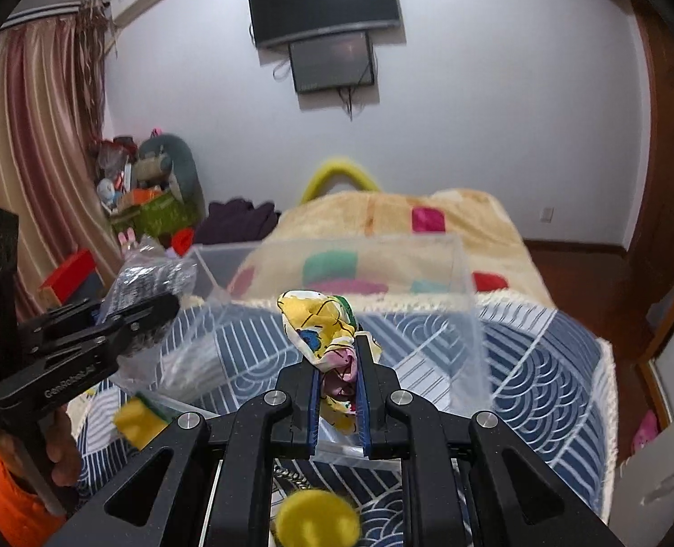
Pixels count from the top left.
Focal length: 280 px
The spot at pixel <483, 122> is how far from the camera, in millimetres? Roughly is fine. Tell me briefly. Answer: About 1130 mm from the camera.
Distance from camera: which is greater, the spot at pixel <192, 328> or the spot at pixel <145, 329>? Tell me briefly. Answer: The spot at pixel <192, 328> is more distant.
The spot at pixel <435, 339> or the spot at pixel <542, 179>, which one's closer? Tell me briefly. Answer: The spot at pixel <435, 339>, it seems.
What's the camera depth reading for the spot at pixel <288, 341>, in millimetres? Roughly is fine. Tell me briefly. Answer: 242 mm.
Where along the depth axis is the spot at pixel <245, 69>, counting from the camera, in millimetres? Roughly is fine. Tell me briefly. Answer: Approximately 1152 mm.
